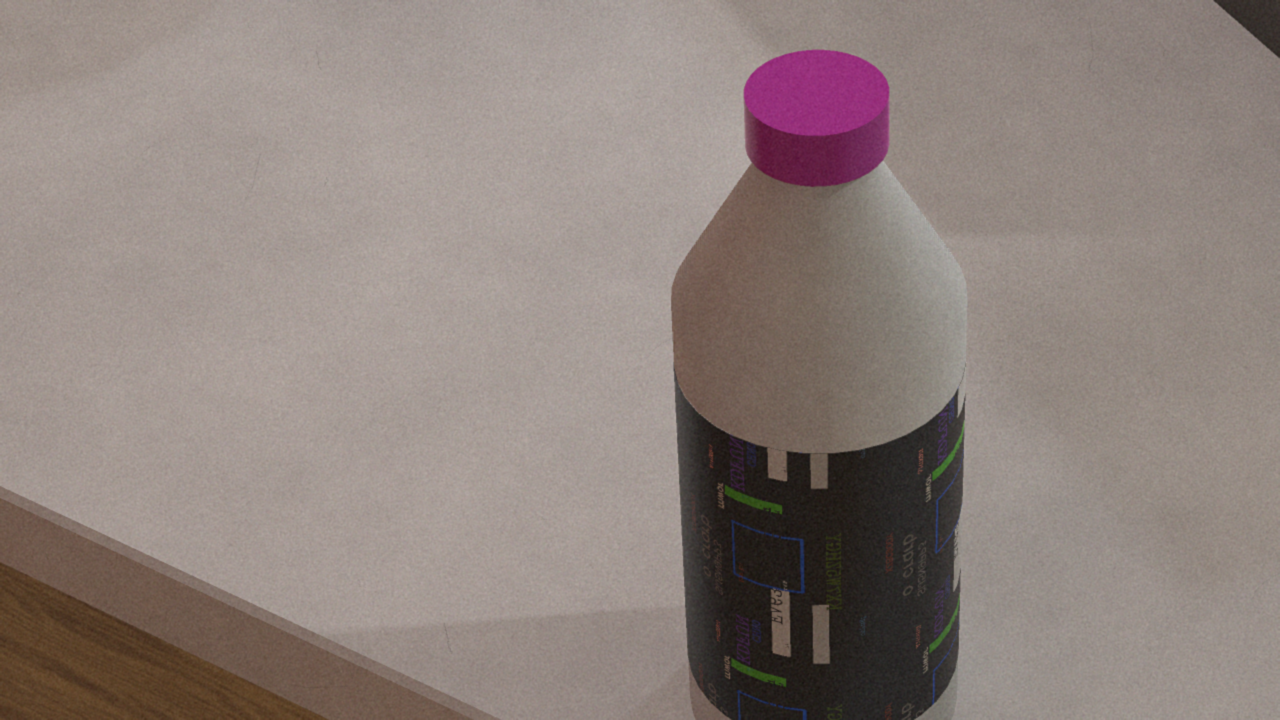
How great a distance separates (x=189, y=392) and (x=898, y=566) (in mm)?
240

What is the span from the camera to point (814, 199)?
0.688m

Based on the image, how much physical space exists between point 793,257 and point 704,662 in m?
0.123

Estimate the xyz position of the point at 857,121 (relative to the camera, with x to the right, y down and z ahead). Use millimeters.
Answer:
(44, -48, 678)

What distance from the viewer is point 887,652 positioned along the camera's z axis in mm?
751

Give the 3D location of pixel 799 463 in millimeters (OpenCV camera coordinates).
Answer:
(34, 22, 711)

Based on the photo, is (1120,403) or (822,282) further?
(1120,403)

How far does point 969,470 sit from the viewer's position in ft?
2.813

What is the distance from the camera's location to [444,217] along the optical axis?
0.947 metres

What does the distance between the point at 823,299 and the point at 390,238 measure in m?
0.271

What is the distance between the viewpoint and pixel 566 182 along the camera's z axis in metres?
0.957

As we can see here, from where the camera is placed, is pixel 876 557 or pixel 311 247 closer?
pixel 876 557

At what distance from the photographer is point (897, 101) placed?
3.214 ft

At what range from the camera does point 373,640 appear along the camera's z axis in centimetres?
82.0

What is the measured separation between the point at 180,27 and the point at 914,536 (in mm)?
381

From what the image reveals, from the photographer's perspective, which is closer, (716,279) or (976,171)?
(716,279)

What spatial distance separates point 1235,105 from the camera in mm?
971
